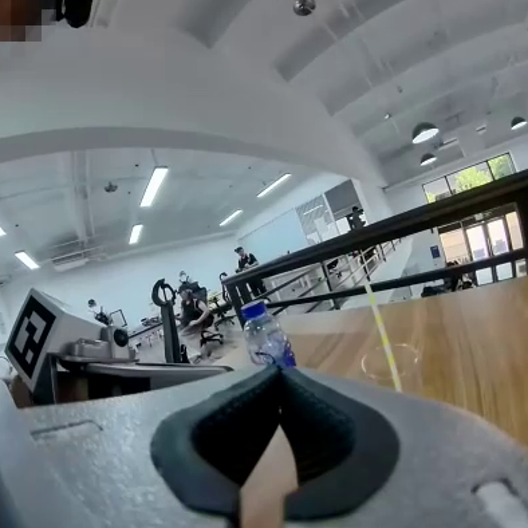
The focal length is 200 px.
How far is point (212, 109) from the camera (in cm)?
160.0
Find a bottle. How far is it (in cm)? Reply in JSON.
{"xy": [267, 345], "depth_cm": 30.2}
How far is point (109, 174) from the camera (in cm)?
299.9
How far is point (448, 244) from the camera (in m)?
5.601
